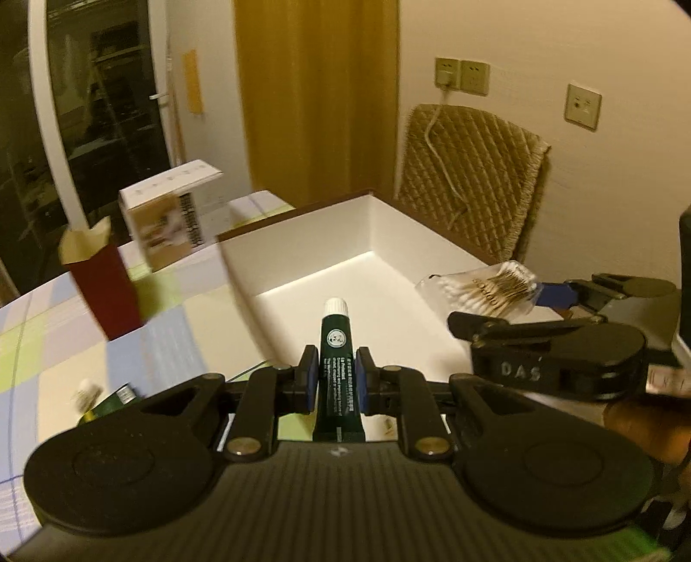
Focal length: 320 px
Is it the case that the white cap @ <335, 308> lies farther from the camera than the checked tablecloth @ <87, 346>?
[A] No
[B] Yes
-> [A]
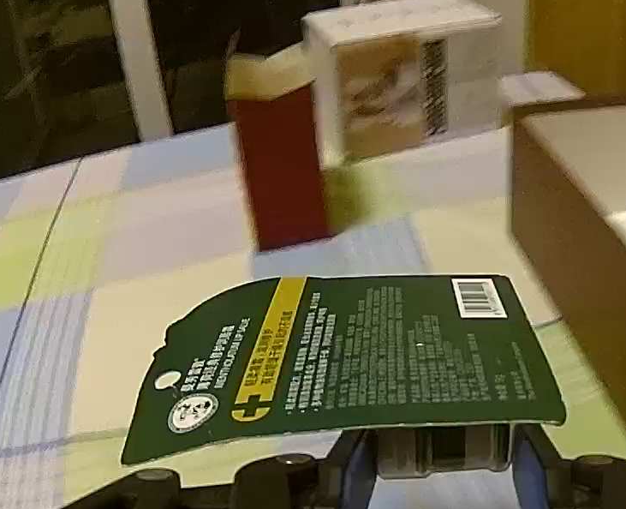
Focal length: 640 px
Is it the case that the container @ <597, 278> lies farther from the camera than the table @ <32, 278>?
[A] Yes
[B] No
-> [B]
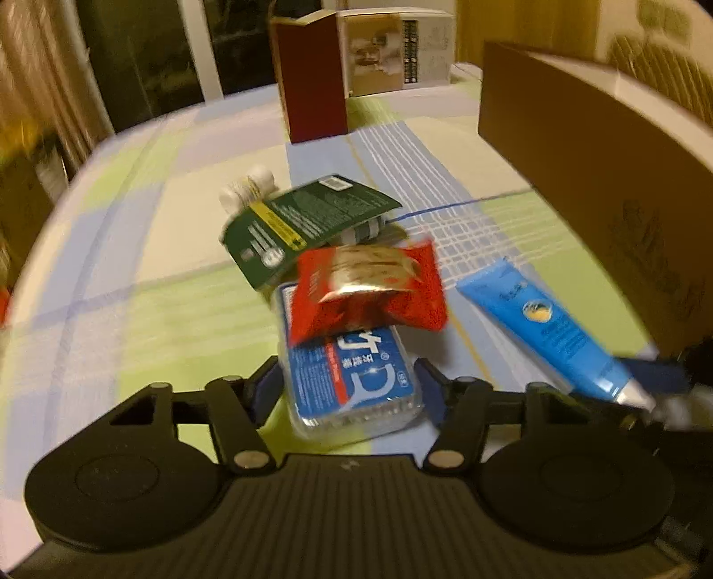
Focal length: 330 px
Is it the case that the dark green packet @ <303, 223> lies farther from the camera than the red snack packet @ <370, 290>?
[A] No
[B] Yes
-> [B]
